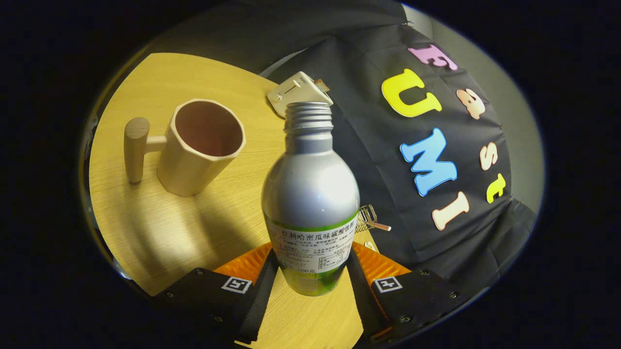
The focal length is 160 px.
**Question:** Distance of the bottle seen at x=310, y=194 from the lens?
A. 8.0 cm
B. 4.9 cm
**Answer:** A

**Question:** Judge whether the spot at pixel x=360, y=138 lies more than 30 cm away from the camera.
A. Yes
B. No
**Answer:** A

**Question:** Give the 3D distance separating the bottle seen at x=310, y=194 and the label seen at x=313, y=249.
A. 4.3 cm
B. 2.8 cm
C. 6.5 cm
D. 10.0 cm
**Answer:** A

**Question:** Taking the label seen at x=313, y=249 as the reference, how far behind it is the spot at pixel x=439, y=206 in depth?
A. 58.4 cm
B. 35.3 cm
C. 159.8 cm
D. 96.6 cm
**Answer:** A

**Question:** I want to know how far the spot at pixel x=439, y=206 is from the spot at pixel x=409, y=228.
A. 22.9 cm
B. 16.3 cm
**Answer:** A

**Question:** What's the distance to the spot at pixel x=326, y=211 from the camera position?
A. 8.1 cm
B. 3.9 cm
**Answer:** A

